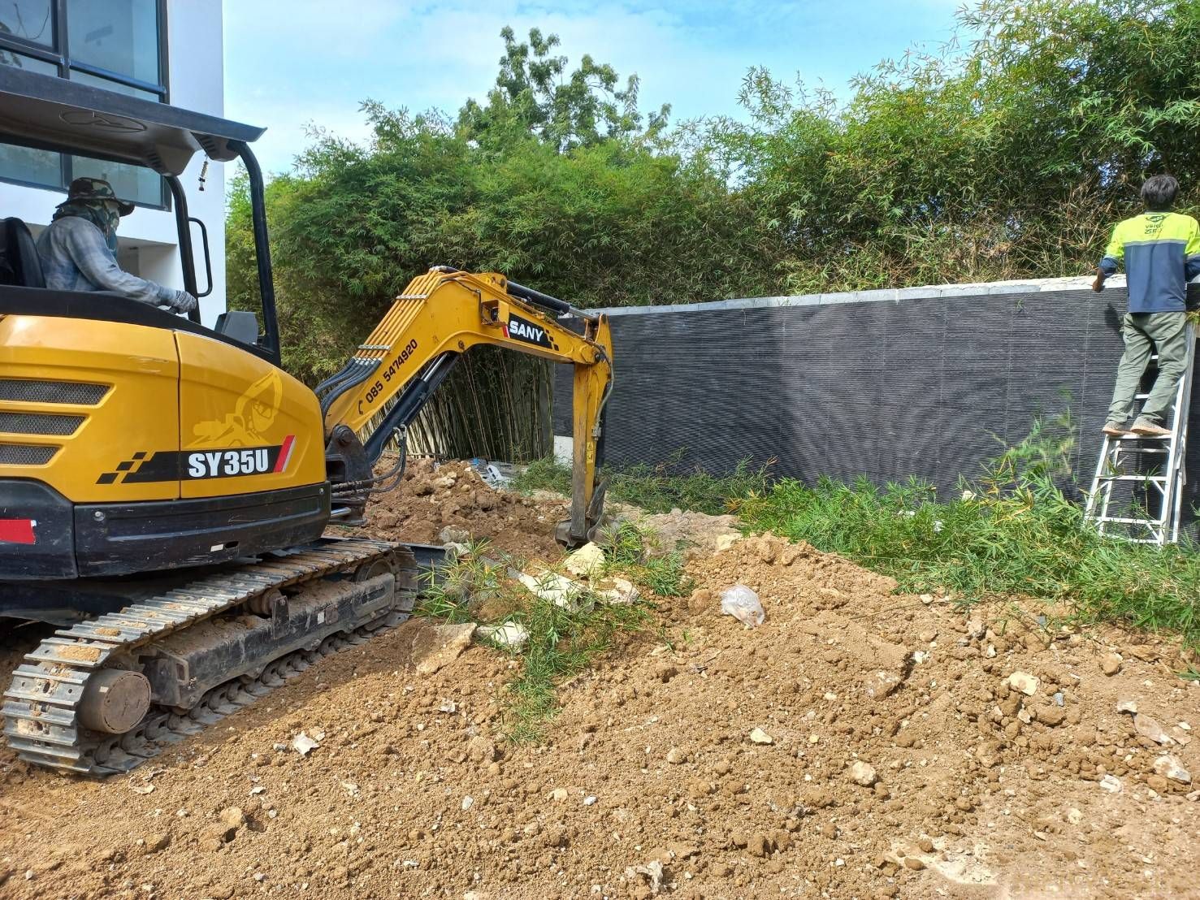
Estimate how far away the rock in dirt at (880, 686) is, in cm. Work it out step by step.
Opposite edges: (864, 684), (900, 684)
Actual span ~ 14.7 cm
Apparent span = 900 - 864 = 36 px
Focal length ~ 870 px
Distance = focal length * actual span / apparent span = 870 * 14.7 / 36 = 355.2 cm
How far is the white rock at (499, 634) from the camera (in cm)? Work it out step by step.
Opposite edges: (478, 626), (527, 643)
Actual span ~ 23.9 cm
Apparent span = sqrt((527 - 478)**2 + (643 - 626)**2) = 52 px
Distance = focal length * actual span / apparent span = 870 * 23.9 / 52 = 399.9 cm
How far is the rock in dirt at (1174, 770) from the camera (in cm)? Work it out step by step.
Opposite edges: (1154, 760), (1191, 777)
Actual span ~ 14.4 cm
Apparent span = sqrt((1191 - 1154)**2 + (777 - 760)**2) = 41 px
Distance = focal length * actual span / apparent span = 870 * 14.4 / 41 = 305.6 cm
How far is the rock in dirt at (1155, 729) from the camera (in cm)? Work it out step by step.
Opposite edges: (1133, 721), (1172, 739)
Actual span ~ 16.5 cm
Apparent span = sqrt((1172 - 1133)**2 + (739 - 721)**2) = 43 px
Distance = focal length * actual span / apparent span = 870 * 16.5 / 43 = 333.8 cm
